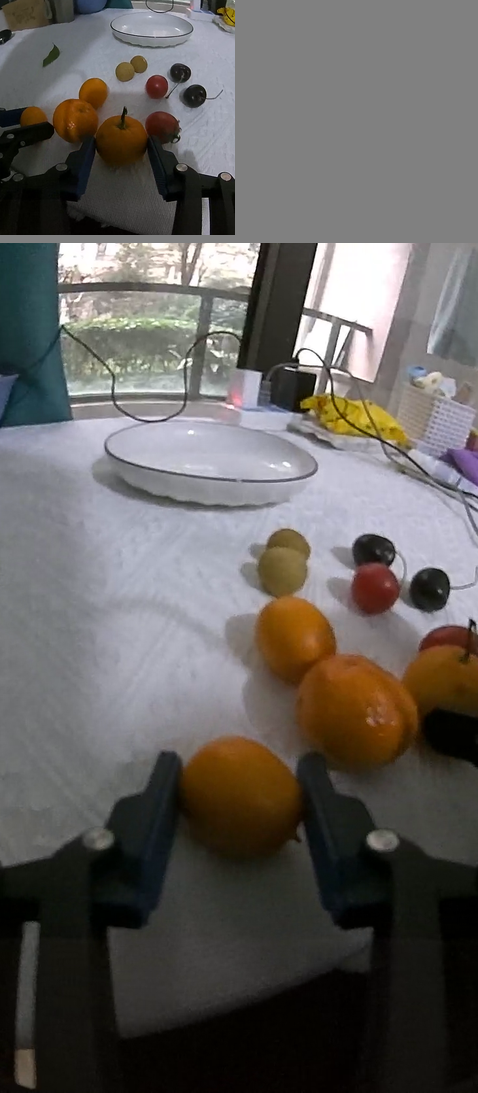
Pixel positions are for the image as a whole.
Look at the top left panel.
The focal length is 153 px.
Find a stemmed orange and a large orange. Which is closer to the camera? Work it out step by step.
Stemmed orange: pixel (122, 140), depth ~ 10.6 cm
Large orange: pixel (75, 120), depth ~ 12.8 cm
Depths: 10.6 < 12.8
Closer: stemmed orange
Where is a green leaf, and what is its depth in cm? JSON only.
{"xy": [51, 56], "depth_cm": 27.8}
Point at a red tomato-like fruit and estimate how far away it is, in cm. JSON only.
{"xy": [162, 127], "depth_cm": 12.1}
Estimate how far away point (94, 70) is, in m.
0.23
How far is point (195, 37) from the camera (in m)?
0.30
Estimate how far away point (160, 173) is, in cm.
7.7
